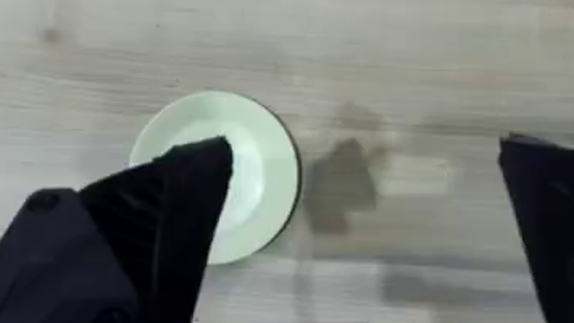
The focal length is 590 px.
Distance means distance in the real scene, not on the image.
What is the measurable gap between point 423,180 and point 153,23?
21.6 cm

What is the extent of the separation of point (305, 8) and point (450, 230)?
7.08 inches

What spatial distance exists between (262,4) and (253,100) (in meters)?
0.068

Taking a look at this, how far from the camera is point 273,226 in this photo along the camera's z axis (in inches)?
15.95

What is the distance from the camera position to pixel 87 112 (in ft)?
1.403

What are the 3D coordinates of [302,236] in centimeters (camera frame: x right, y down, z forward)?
(1.1, 5.0, 40.4)

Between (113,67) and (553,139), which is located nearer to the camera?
(553,139)

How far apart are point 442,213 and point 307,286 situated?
0.336 ft

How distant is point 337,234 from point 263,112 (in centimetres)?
9.7

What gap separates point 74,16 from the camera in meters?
0.429

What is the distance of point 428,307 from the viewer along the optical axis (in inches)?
15.36

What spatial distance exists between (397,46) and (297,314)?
0.192m

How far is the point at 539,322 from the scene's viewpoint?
1.240ft

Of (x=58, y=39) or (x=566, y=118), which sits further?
(x=58, y=39)

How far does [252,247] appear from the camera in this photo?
0.407 meters

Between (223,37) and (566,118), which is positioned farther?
(223,37)

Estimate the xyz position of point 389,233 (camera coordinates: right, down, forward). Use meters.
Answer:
(0.069, 0.048, 0.394)

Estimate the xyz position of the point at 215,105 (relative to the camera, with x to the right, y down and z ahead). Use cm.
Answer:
(-4.8, -3.9, 41.2)

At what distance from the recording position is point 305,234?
403 mm

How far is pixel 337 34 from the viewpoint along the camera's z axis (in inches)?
15.71

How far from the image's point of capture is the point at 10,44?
43.7 centimetres
